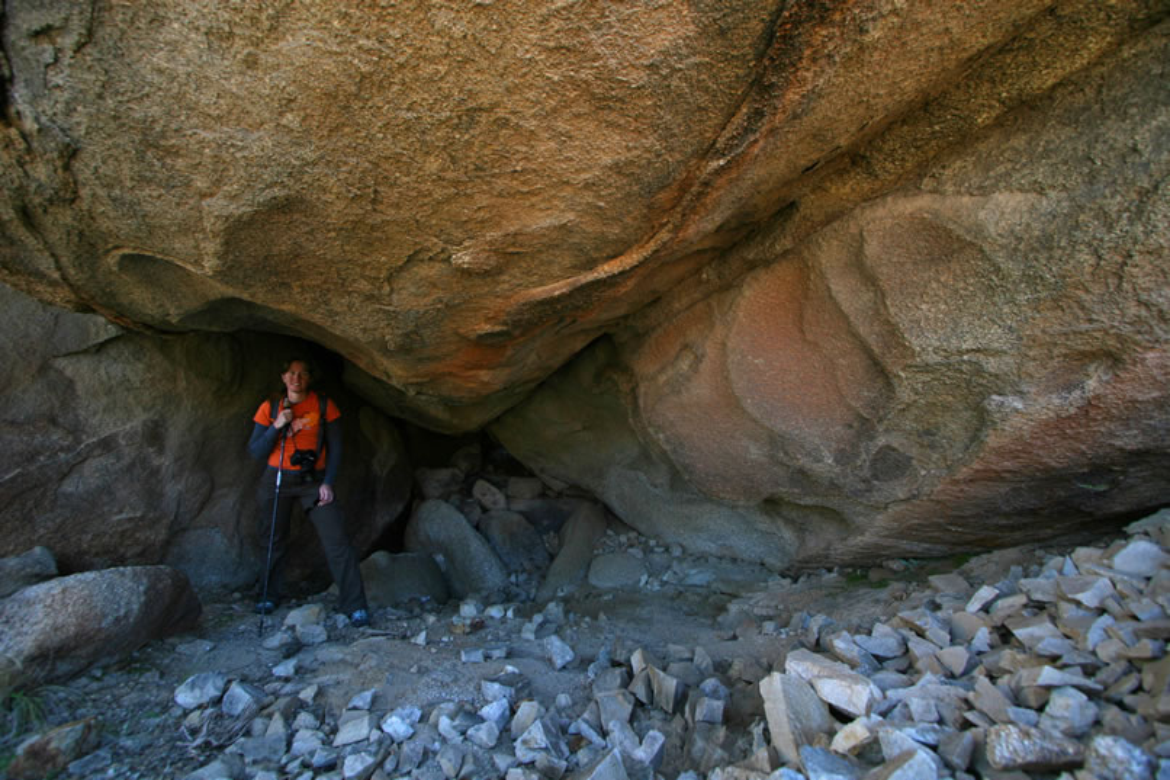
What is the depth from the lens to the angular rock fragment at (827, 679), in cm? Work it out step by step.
Opposite edges: (787, 653), (874, 708)
True size across the line of sight: about 25.1 cm
Size in pixels = sqrt((874 - 787)^2 + (708 - 653)^2) = 103 px
Focal length: about 650 px
Depth = focal length * true size / size in pixels = 650 * 25.1 / 103 = 158.4 cm
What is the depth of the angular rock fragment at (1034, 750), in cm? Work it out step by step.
Opposite edges: (984, 747), (1083, 747)
True size across the line of sight: about 18.1 cm
Size in pixels = 1083 - 984 = 99 px
Depth = focal length * true size / size in pixels = 650 * 18.1 / 99 = 118.8 cm
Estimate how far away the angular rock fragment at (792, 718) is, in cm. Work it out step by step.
Opposite edges: (764, 677), (817, 744)
True size across the line of sight: about 20.3 cm
Size in pixels = sqrt((817 - 764)^2 + (744 - 677)^2) = 85 px
Depth = focal length * true size / size in pixels = 650 * 20.3 / 85 = 155.2 cm
